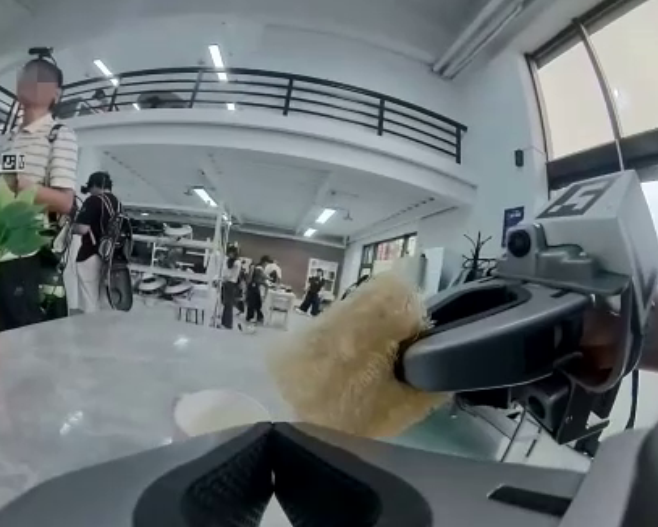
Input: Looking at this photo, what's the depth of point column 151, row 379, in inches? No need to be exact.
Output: 12 in
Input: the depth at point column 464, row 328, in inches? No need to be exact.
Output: 4 in
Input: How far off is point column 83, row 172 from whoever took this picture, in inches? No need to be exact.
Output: 91 in
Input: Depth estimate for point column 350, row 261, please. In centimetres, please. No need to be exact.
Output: 502 cm
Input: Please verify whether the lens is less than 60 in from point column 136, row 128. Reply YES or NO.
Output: NO
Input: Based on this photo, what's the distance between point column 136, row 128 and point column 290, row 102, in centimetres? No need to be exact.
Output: 208 cm
